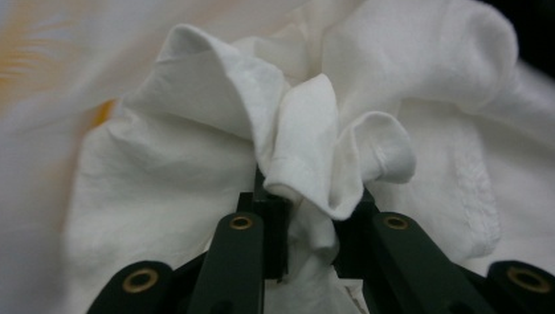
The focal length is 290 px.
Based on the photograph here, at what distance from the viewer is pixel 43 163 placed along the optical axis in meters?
0.179

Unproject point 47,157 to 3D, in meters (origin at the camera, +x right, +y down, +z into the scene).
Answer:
(-0.149, 0.000, 0.182)

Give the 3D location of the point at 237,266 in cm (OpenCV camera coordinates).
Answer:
(-0.8, 2.3, 6.0)

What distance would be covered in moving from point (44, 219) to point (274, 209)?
15.1cm

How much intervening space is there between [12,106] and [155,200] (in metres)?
0.155

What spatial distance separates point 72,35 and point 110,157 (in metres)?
0.202

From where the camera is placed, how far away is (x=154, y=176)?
0.134 m

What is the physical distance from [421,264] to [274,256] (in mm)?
40

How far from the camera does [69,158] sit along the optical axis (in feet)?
0.607

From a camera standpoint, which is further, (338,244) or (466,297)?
(338,244)

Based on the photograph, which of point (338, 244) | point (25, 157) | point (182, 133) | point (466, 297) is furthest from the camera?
point (25, 157)

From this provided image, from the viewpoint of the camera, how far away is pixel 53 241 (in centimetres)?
15.3

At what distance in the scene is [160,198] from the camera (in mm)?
134

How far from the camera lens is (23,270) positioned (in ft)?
0.467

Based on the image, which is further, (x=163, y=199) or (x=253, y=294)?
(x=163, y=199)

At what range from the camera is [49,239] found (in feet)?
0.504

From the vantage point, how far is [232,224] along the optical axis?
75 millimetres

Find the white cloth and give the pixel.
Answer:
(195, 151)
